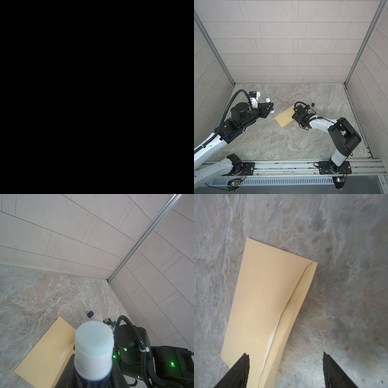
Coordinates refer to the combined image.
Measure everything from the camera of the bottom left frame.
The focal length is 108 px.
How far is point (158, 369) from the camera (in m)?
0.227
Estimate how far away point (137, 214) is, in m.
0.600
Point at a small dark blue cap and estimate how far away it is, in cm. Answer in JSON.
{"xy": [90, 314], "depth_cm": 54.5}
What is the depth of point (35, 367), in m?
0.323
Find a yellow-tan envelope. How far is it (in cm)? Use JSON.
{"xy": [47, 349], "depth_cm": 36.9}
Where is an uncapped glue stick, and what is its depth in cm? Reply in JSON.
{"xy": [95, 345], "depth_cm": 6.9}
